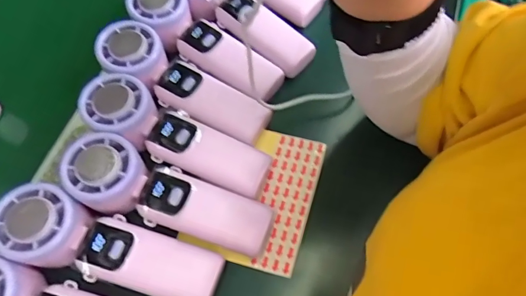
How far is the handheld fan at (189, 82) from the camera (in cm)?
37.0
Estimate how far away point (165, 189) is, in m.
0.314
